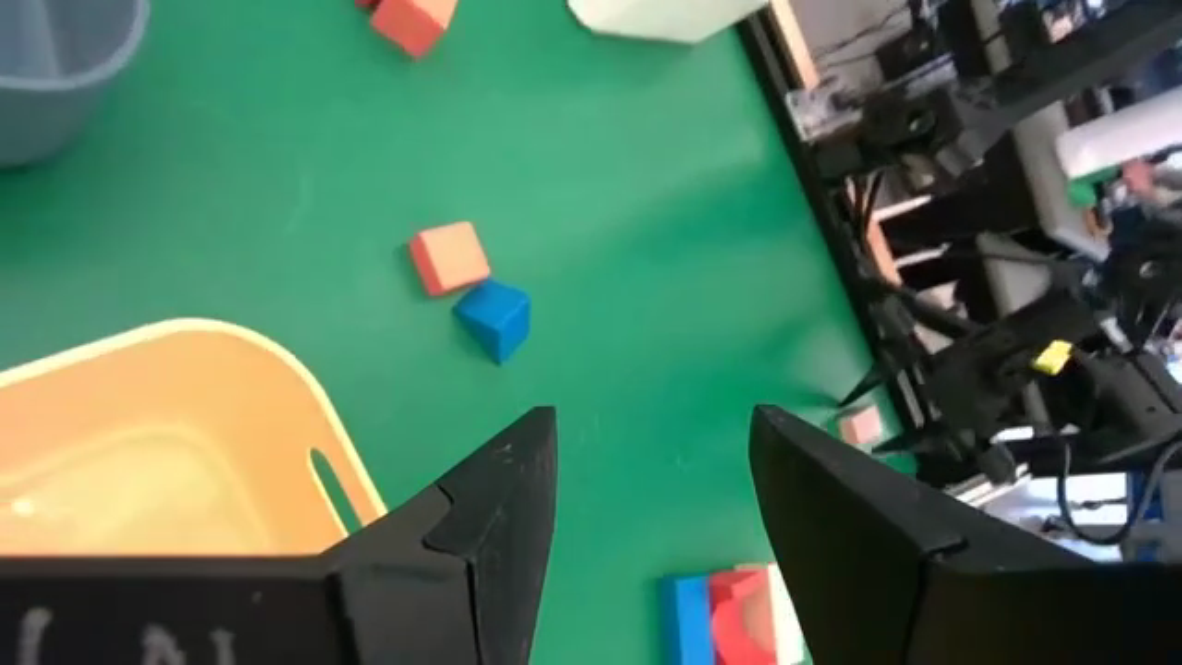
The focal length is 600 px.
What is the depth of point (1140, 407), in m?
0.417
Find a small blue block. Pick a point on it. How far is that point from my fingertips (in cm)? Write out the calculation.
Where the fingertips would meet: pixel (651, 443), depth ≈ 11.0 cm
Small blue block: pixel (494, 305), depth ≈ 30.7 cm
Forward = object depth - fingertip depth = 30.7 - 11.0 = 19.7 cm
Right of the fingertips ≈ -6.2 cm
Down from the fingertips ≈ -3.6 cm
Straight-line distance = sqrt(forward^2 + right^2 + down^2) = sqrt(19.7^2 + (-6.2)^2 + (-3.6)^2) = 21.0 cm
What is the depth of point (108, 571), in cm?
3.5
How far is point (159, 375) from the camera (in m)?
0.172
